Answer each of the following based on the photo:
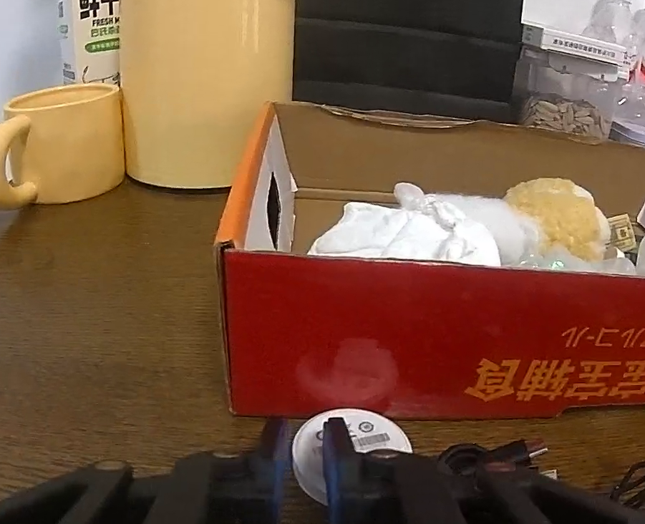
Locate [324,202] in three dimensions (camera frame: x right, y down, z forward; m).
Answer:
(0.002, -0.043, 0.382)

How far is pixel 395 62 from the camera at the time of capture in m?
0.493

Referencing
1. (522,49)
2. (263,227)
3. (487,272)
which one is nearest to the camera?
(487,272)

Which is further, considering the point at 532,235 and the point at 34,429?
the point at 532,235

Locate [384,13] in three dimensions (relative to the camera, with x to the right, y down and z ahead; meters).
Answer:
(0.060, -0.239, 0.474)

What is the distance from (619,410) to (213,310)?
195mm

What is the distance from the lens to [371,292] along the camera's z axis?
0.534 feet

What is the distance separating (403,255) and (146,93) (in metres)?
0.245

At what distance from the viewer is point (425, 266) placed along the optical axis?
15.8 cm

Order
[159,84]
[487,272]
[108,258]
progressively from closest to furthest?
1. [487,272]
2. [108,258]
3. [159,84]

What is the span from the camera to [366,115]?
0.359 metres

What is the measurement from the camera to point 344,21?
1.569 ft

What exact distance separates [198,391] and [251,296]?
6.4cm

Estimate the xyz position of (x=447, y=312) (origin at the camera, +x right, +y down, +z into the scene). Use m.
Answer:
(0.040, 0.016, 0.167)

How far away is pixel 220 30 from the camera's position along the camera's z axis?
34.4 cm

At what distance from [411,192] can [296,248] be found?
8.0 centimetres

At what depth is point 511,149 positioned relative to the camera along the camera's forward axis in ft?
1.220

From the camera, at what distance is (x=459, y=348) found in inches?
6.91

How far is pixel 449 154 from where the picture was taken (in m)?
0.374

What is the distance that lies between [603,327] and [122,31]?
1.209 ft

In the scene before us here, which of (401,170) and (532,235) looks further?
(401,170)

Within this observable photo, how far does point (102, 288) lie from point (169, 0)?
0.207m

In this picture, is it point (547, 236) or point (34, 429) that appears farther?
point (547, 236)
